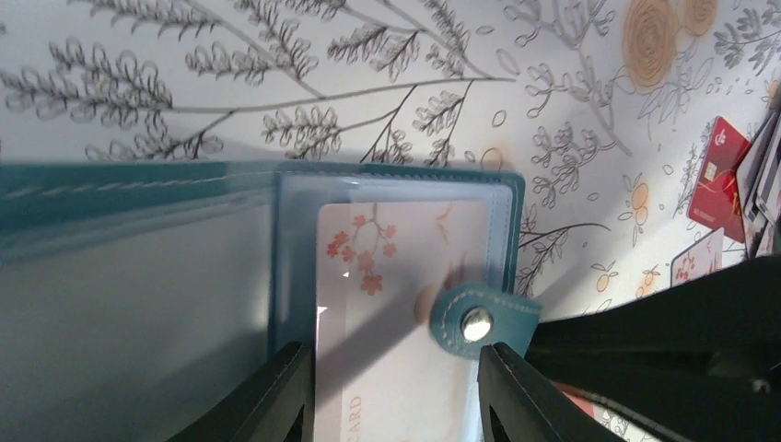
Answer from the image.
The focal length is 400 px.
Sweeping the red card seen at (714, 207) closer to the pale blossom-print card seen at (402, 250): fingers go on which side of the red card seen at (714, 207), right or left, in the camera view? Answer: Right.
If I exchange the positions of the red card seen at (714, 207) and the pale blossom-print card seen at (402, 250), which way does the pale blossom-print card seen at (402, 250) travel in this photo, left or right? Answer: Right.
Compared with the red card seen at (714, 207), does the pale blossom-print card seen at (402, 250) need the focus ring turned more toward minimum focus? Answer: Yes.
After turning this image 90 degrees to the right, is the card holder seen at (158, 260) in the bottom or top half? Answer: Top.
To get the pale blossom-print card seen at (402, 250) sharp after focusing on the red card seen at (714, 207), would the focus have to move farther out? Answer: No.
